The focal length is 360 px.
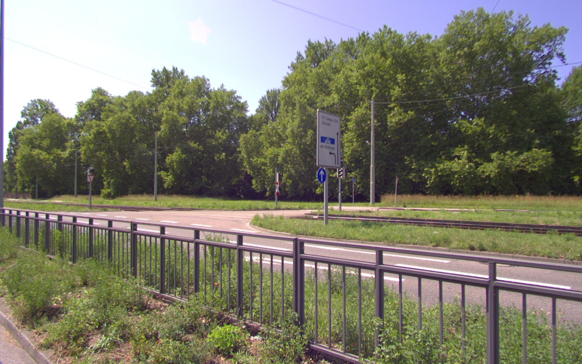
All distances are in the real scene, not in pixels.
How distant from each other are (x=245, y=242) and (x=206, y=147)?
5425 cm

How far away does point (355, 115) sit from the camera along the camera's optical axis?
42.2 meters

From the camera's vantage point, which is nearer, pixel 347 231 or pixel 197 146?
pixel 347 231

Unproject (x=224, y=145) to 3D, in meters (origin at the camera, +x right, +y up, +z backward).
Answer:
(-11.95, 6.29, -63.37)

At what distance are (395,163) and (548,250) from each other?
35908 millimetres

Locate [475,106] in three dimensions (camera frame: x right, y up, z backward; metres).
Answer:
(21.18, 8.46, -42.38)

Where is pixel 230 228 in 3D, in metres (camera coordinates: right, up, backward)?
(-2.77, -2.06, -16.10)

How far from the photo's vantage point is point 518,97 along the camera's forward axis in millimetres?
43335

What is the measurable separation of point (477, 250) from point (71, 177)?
86.2 m

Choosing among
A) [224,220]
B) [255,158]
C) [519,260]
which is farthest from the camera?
[255,158]

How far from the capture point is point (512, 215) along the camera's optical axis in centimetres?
1911

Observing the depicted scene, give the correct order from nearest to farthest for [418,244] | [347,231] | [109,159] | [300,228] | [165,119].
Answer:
[418,244], [347,231], [300,228], [165,119], [109,159]

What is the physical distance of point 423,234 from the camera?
444 inches

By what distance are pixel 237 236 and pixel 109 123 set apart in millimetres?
65127

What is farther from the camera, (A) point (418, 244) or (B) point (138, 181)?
(B) point (138, 181)

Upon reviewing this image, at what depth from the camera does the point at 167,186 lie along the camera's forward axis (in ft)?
202

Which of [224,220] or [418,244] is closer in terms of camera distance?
[418,244]

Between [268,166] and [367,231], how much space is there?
40.0 m

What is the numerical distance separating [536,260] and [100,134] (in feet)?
232

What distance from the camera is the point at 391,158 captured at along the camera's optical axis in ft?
145

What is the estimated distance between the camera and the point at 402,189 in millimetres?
41570

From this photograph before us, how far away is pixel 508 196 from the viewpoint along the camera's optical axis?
39.2m

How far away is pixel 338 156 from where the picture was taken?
14570 mm
